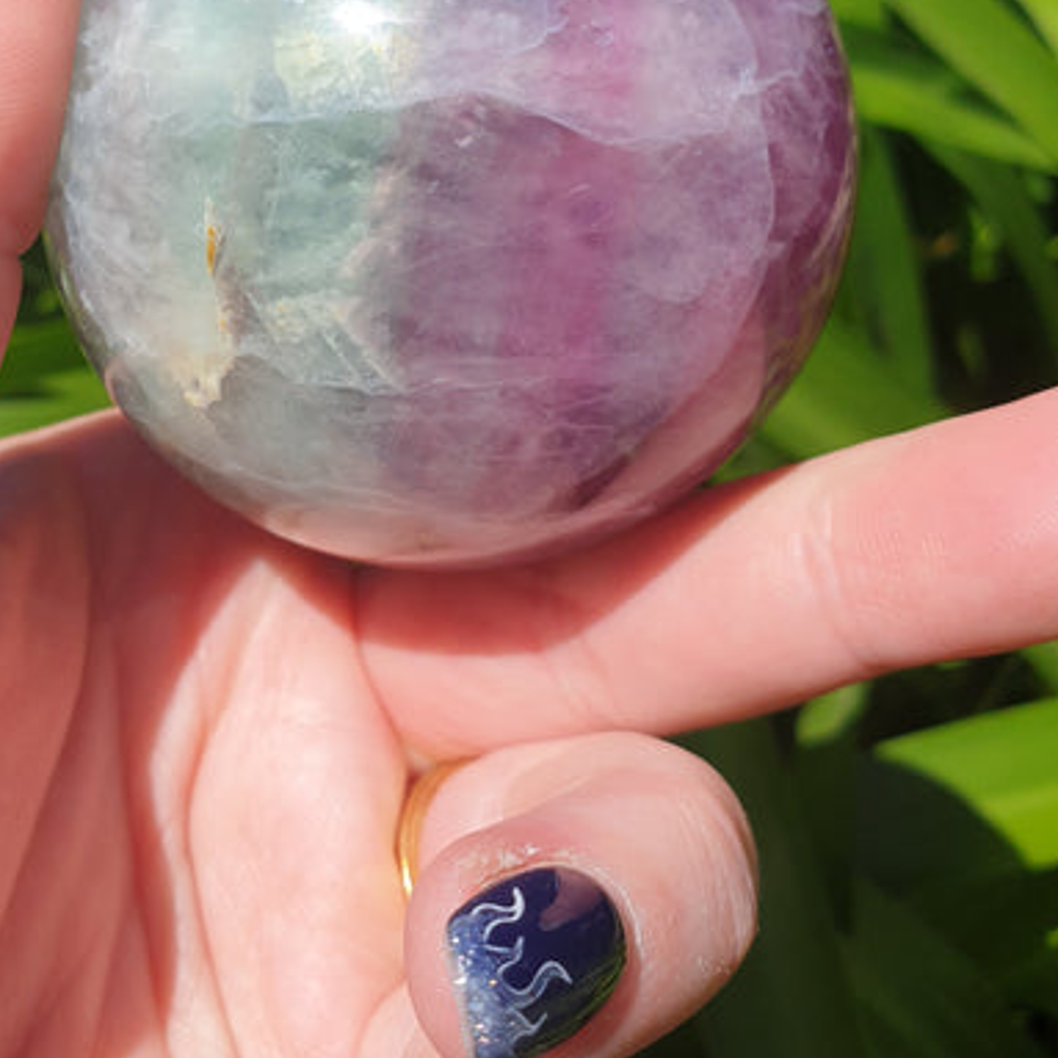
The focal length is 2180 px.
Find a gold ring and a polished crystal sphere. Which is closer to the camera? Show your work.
Gold ring: pixel (418, 819), depth ~ 15.9 cm
Polished crystal sphere: pixel (451, 156), depth ~ 13.3 cm
Depths: 13.3 < 15.9
Closer to the camera: polished crystal sphere
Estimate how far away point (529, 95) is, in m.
0.132
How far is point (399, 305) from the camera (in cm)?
13.4
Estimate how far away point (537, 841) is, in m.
0.136
